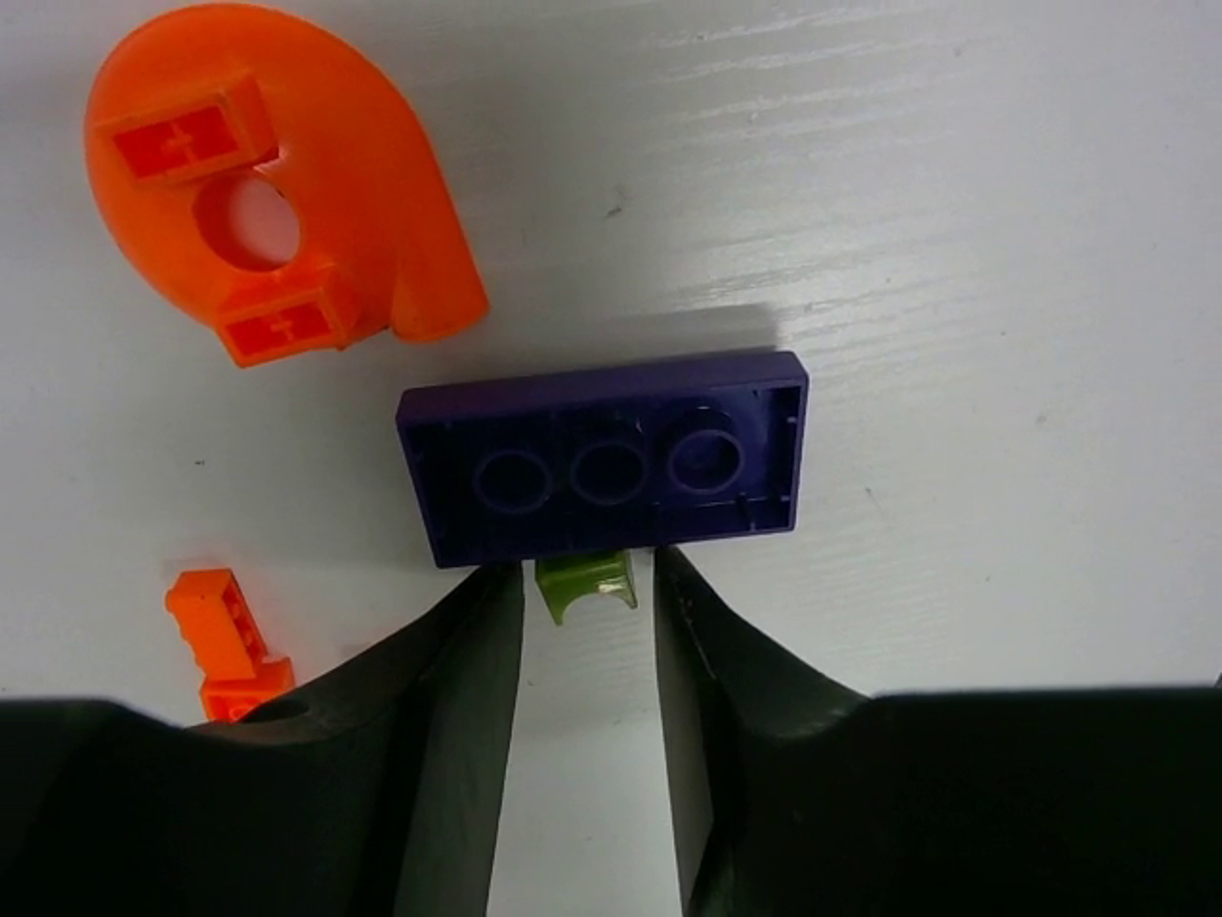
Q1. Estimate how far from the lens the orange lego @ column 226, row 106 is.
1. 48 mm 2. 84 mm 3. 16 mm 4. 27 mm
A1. 2.

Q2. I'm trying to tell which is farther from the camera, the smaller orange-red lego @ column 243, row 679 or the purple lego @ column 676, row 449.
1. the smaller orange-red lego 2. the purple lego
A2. 1.

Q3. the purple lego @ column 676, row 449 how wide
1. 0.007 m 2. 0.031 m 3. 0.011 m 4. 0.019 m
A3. 2.

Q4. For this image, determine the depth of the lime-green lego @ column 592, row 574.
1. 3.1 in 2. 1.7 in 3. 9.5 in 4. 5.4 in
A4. 4.

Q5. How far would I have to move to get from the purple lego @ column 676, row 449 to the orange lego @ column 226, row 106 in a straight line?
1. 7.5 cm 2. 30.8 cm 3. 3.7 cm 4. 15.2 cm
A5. 1.

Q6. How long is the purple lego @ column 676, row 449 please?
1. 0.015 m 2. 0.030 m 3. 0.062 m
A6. 3.

